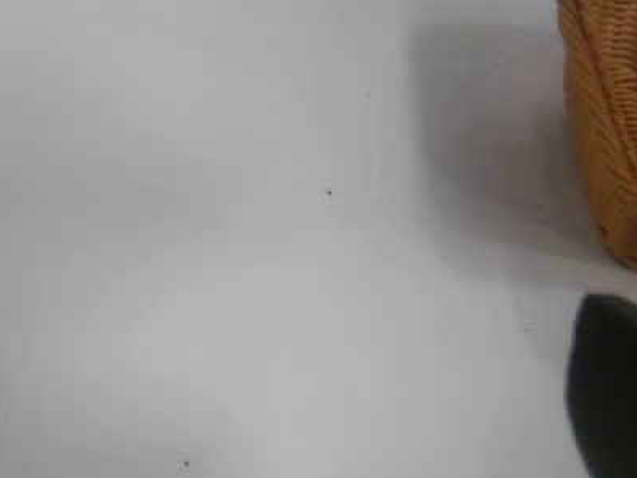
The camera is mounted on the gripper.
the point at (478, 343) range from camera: 42cm
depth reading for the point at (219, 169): 47cm
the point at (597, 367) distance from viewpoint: 12cm
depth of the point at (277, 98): 51cm
